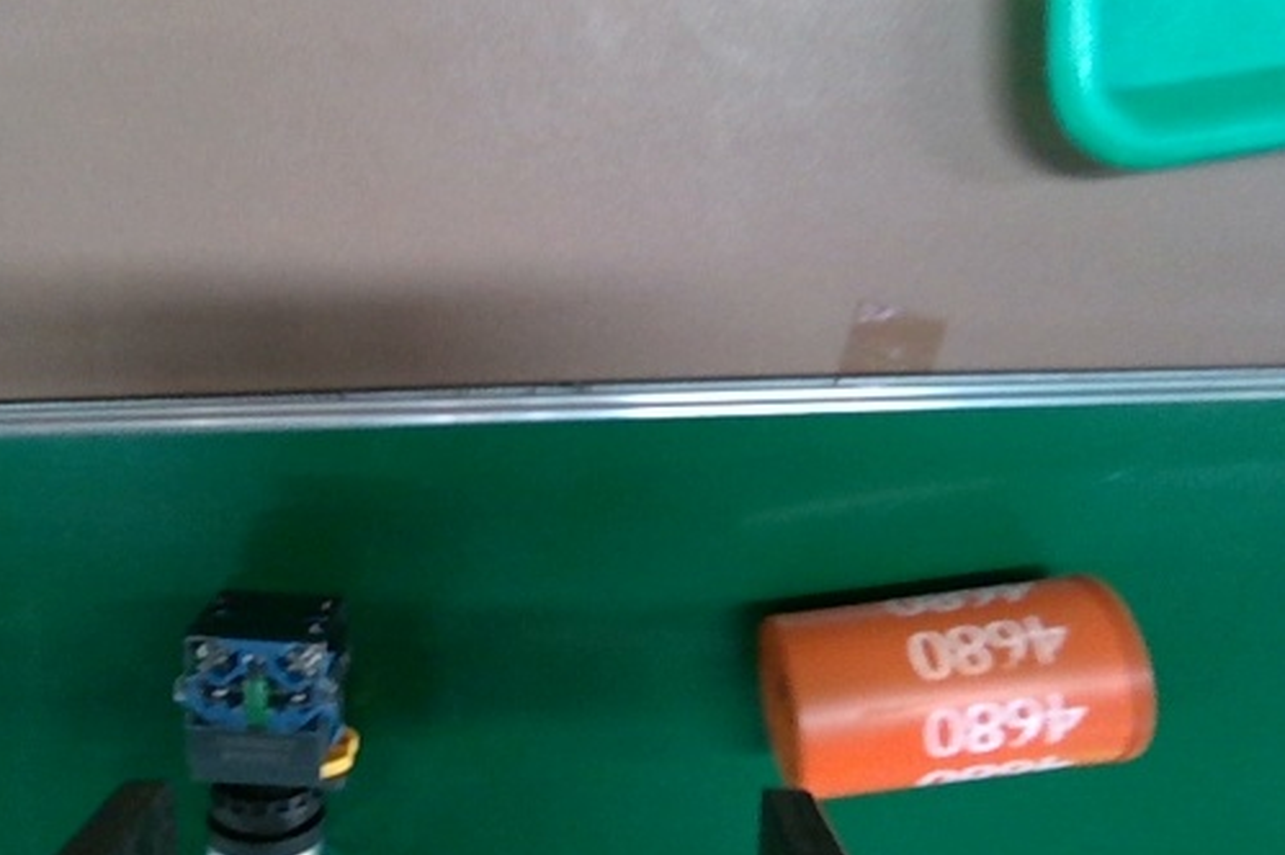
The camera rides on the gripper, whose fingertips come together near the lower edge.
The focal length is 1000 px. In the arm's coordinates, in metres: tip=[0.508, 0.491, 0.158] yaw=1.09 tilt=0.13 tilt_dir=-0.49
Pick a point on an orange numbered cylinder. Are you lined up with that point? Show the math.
Orange numbered cylinder: at (956, 688)
Spot straight below the gripper: (496, 597)
Error right in the picture ~ 0.109 m
Error up in the picture ~ -0.015 m
Picture right, in the arm's axes = (cos(yaw), sin(yaw)) = (cos(1.09), sin(1.09)) = (0.462, 0.887)
Picture up, in the arm's axes = (-sin(yaw), cos(yaw)) = (-0.887, 0.462)
Move = error right * picture right + error up * picture up = 0.109 * (0.462, 0.887) + (-0.015) * (-0.887, 0.462) = (0.064, 0.090) m
Target = tip + move = (0.508, 0.491) + (0.064, 0.090) = (0.572, 0.581) m
Distance to move = sqrt(0.064**2 + 0.090**2) = 0.110 m
Lined up (within 0.02 m)? 0.110 >= 0.02, so no
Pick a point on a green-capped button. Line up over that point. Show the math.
Green-capped button: at (261, 714)
Spot straight below the gripper: (496, 597)
Error right in the picture ~ -0.054 m
Error up in the picture ~ -0.018 m
Picture right, in the arm's axes = (cos(yaw), sin(yaw)) = (cos(1.09), sin(1.09)) = (0.462, 0.887)
Picture up, in the arm's axes = (-sin(yaw), cos(yaw)) = (-0.887, 0.462)
Move = error right * picture right + error up * picture up = -0.054 * (0.462, 0.887) + (-0.018) * (-0.887, 0.462) = (-0.009, -0.056) m
Target = tip + move = (0.508, 0.491) + (-0.009, -0.056) = (0.499, 0.435) m
Distance to move = sqrt((-0.009)**2 + (-0.056)**2) = 0.057 m
Lined up already (within 0.02 m)? 0.057 >= 0.02, so no
